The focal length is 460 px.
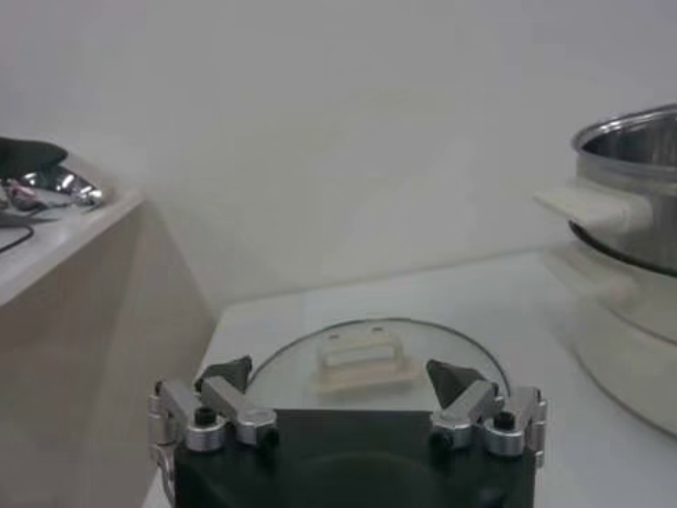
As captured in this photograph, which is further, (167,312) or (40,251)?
(167,312)

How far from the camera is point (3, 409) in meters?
0.788

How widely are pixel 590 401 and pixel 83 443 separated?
0.840 m

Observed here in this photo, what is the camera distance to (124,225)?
678 mm

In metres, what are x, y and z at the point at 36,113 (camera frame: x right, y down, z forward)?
(-0.426, -0.197, 0.621)

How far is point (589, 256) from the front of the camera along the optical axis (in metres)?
0.376

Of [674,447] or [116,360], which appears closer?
[674,447]

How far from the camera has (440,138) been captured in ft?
2.105

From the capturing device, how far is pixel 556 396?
1.403ft

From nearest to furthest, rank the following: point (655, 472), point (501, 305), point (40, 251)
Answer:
point (655, 472)
point (40, 251)
point (501, 305)

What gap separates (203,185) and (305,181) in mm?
150

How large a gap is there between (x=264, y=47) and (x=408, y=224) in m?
0.319

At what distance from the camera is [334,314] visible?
2.076ft

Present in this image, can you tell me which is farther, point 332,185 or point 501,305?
point 332,185

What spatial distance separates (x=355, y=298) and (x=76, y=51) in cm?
50.7

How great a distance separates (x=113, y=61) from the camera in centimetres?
59.8

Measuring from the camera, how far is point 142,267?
704 mm

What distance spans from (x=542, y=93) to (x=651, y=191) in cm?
36.7

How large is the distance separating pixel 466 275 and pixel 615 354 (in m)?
0.286

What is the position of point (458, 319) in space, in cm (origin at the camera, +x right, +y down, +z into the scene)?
(14.9, 8.1, 56.8)

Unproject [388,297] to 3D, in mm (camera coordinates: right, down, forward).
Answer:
(70, 61, 646)

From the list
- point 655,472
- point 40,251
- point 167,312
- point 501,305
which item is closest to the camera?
point 655,472

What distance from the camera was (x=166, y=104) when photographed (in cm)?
62.0
